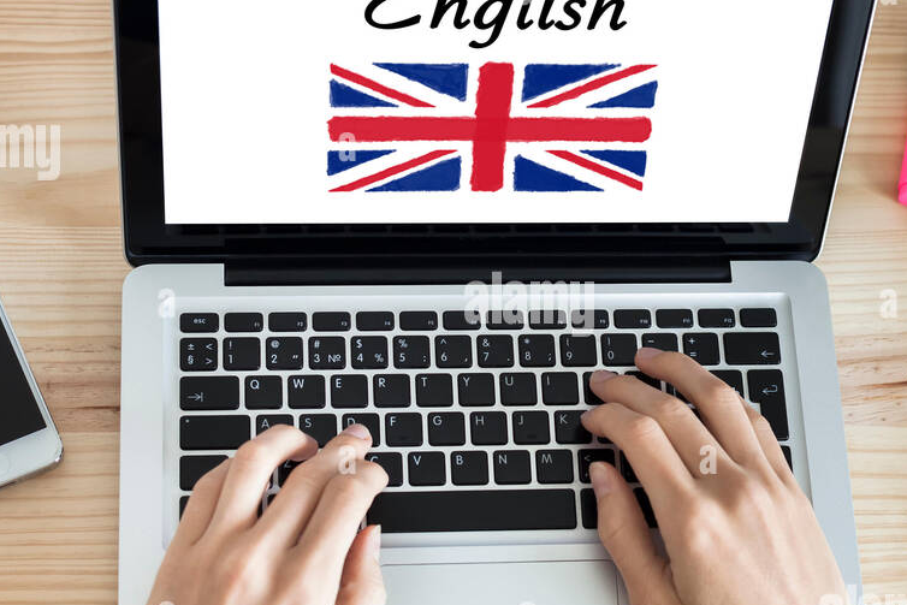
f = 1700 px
<question>How far does the laptop keyboard at x=452, y=399 sit from the laptop at x=482, y=224? No need to be exact. Use a full sentence.</question>
<answer>The Euclidean distance from the laptop at x=482, y=224 to the laptop keyboard at x=452, y=399 measures 83 mm.</answer>
<question>Before I go further, how long is the laptop keyboard? No need to be exact. Use a full sentence.</question>
<answer>Taking its longest dimension, the laptop keyboard measures about 273 mm.</answer>
<question>Work out how far the keyboard key at x=475, y=509 is from the camera's viewpoint. No need to be exact. Use a full sentence.</question>
<answer>The camera is separated from the keyboard key at x=475, y=509 by 757 mm.</answer>
<question>camera to the laptop at x=482, y=224 distance pls
No need to be exact. Use a full sentence.</question>
<answer>The scene depth at the laptop at x=482, y=224 is 788 mm.</answer>
